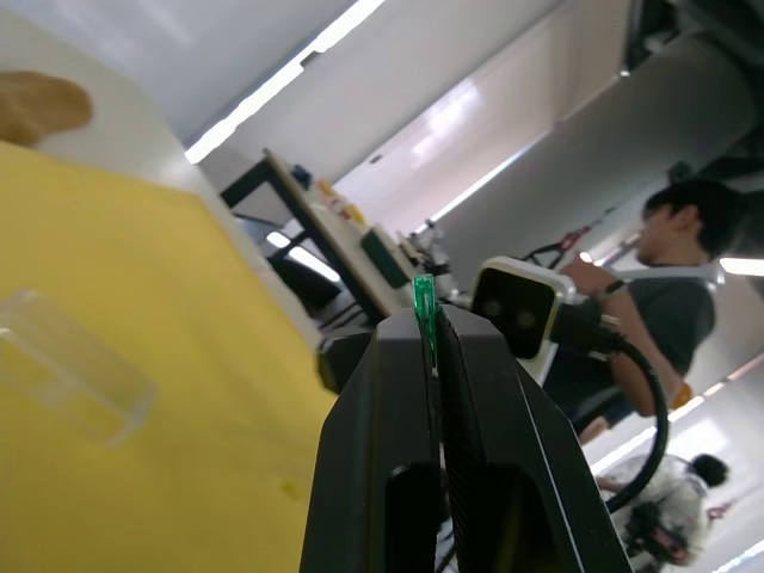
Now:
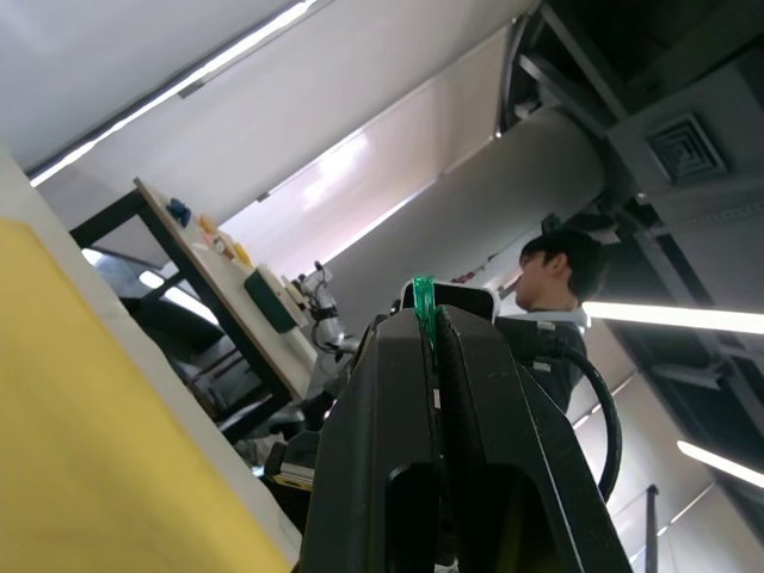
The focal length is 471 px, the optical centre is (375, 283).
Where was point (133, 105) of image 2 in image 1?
[260, 80]
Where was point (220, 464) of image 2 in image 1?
hidden
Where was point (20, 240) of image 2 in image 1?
[194, 207]
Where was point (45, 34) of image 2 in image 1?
[192, 25]
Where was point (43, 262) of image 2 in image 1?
[210, 224]
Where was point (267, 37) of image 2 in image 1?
out of view
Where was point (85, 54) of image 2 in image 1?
[222, 38]
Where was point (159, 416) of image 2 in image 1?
[303, 352]
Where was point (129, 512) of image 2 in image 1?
[291, 421]
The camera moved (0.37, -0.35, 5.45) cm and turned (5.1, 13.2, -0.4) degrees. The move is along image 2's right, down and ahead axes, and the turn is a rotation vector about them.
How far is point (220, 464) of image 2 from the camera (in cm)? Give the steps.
Same point in image 1: hidden, so can't triangulate
Depth ≈ 55.9 cm
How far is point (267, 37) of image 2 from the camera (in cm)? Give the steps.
Same point in image 1: out of view, so can't triangulate
Depth ≈ 131.2 cm
